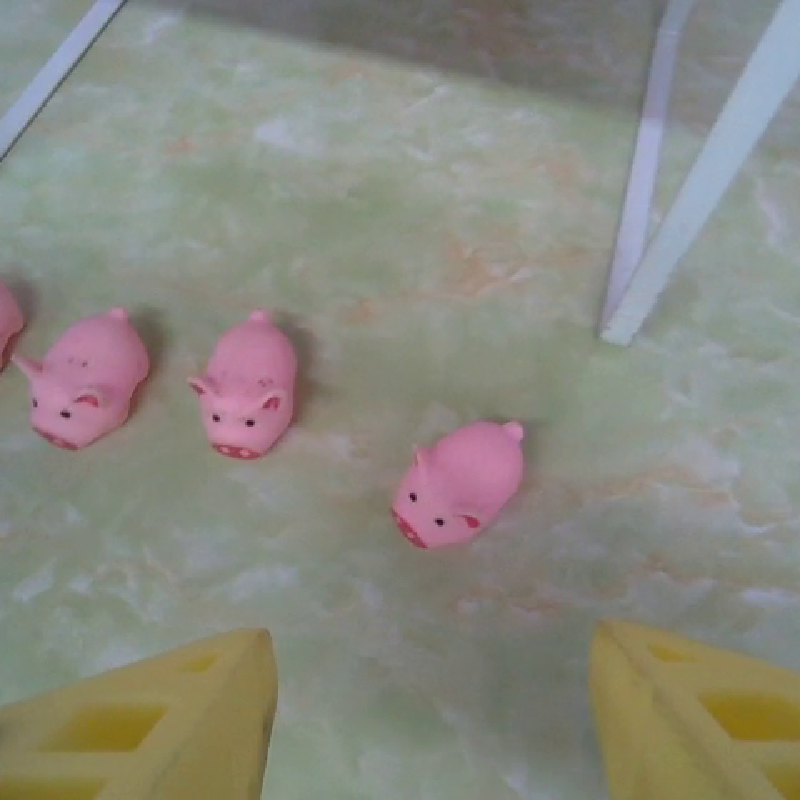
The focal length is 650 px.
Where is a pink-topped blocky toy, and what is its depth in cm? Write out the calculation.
Pixel: (85, 382)
Edge pixels: (62, 337), (112, 429)
Size in the image = √((112 − 62)² + (429 − 337)²) = 105 px
Real size ≈ 3.6 cm
Depth = focal length × real size ÷ size in the image = 650 × 3.6 ÷ 105 = 22.3 cm
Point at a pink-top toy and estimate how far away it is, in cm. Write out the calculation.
Pixel: (459, 482)
Edge pixels: (400, 485), (519, 485)
Size in the image = 519 − 400 = 119 px
Real size ≈ 3.8 cm
Depth = focal length × real size ÷ size in the image = 650 × 3.8 ÷ 119 = 20.8 cm
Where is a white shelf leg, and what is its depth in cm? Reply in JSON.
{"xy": [780, 54], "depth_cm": 14.1}
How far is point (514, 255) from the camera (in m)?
0.276
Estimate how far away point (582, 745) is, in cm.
19.6
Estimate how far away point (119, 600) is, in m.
0.207
